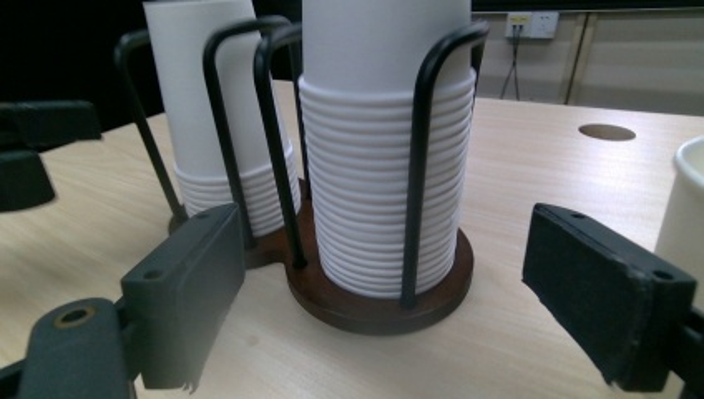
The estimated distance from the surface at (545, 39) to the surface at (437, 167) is 1576 millimetres.
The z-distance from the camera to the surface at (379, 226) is 154 millimetres.
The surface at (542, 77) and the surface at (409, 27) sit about 1612 millimetres from each other.
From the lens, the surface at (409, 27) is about 119 millimetres away.
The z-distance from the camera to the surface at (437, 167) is 145 millimetres.
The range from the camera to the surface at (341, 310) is 171 millimetres.
